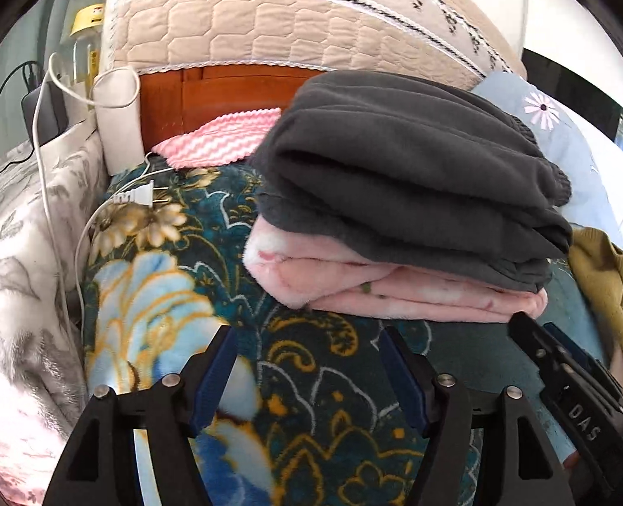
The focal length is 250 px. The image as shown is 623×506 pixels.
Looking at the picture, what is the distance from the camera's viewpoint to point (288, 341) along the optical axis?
0.474ft

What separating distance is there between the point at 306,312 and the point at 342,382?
0.052 metres

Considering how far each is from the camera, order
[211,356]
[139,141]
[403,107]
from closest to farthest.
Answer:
1. [211,356]
2. [403,107]
3. [139,141]

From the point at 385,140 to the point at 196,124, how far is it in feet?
1.198

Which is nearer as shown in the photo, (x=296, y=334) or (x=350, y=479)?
(x=350, y=479)

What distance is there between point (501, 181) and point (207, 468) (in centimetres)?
18.9

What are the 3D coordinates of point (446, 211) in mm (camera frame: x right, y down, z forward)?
(63, -20, 105)

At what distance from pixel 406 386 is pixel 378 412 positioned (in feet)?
0.194

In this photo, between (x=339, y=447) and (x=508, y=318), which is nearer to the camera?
(x=339, y=447)

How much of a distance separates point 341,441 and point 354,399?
1.04 inches

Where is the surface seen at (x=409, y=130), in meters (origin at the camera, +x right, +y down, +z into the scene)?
(0.037, -0.047, 0.083)

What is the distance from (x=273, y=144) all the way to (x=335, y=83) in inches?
2.90

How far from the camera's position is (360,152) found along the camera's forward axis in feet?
0.281

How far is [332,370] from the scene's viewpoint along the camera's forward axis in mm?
136

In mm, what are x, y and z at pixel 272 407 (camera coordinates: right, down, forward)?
(-20, 80, 113)

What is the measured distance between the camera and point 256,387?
0.392 ft

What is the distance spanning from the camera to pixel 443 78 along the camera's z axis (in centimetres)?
48.5

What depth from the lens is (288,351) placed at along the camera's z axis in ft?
0.459

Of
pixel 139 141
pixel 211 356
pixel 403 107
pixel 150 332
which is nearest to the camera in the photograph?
pixel 211 356

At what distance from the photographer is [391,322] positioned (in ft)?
0.566

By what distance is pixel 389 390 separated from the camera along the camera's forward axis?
131 mm

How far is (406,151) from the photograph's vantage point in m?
0.084
